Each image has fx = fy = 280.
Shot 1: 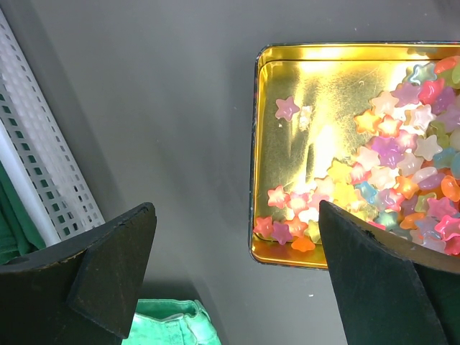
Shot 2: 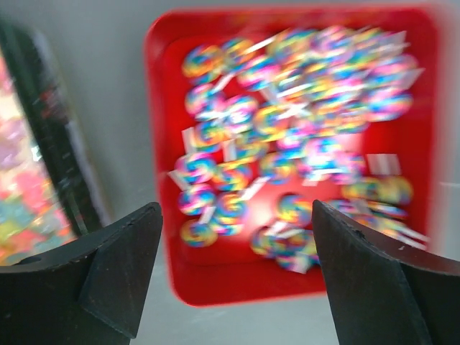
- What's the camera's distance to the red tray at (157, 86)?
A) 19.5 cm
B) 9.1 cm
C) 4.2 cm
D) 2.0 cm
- A
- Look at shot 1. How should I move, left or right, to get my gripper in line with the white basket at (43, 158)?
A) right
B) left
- B
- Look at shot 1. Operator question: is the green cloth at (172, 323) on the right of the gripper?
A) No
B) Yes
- A
